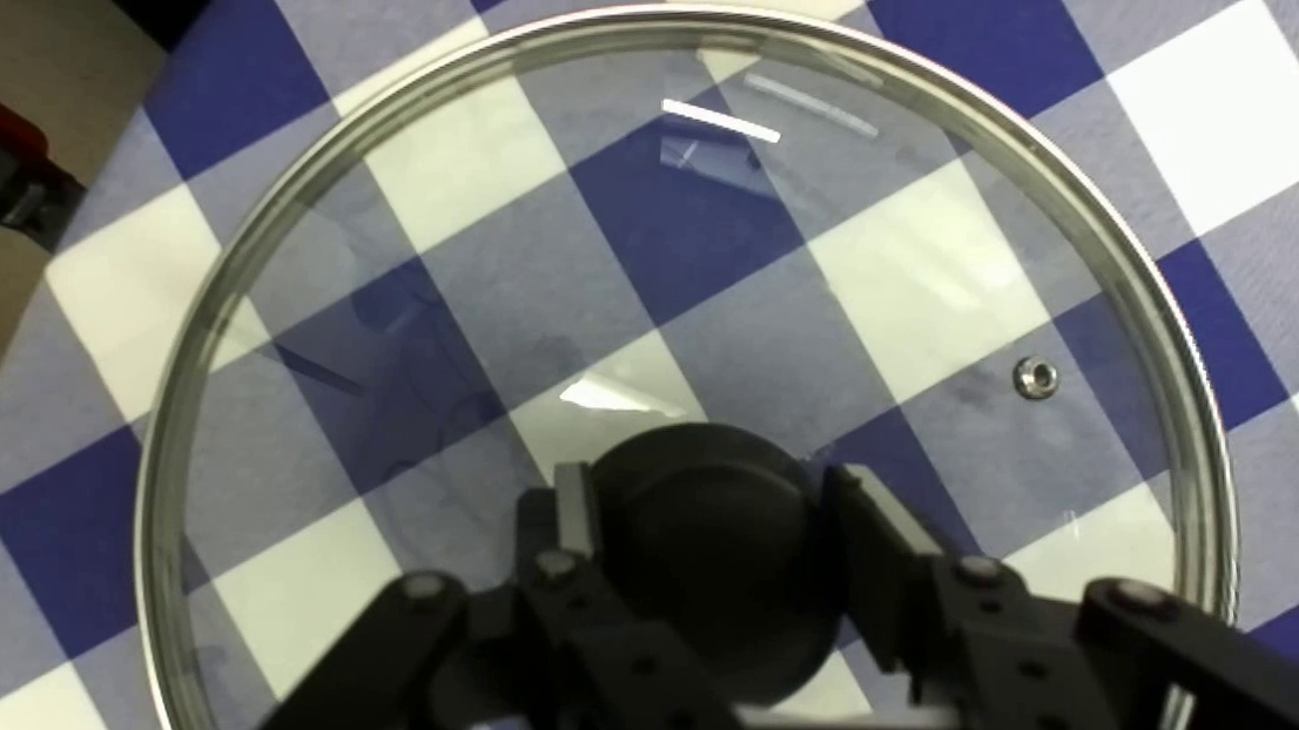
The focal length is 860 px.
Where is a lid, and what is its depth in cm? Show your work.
Position in the image: (680, 215)
Endpoints: (148, 440), (1157, 274)
Apparent size = √((1157 - 148)² + (440 - 274)²) = 1023 px
Real size ≈ 23.5 cm
Distance from the camera = focal length · real size / apparent size = 860 · 23.5 / 1023 = 19.8 cm
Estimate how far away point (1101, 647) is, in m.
0.12
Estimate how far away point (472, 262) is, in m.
0.21
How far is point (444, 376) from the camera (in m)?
0.21
